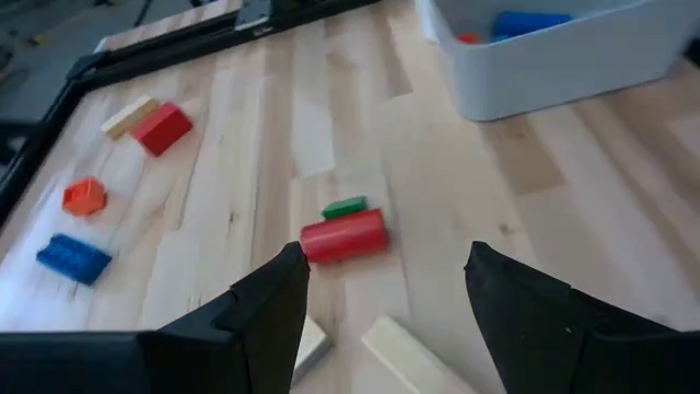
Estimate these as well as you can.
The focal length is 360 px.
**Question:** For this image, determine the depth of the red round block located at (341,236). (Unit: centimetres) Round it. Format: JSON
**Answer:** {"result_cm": 26}

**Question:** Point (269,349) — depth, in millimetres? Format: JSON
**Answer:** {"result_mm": 71}

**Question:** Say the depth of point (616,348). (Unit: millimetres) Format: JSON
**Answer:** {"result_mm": 52}

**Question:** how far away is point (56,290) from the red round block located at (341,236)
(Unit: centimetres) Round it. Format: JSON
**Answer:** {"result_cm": 29}

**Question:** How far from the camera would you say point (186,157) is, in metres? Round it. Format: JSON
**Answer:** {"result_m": 0.40}

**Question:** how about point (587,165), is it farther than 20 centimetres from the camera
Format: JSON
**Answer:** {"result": true}

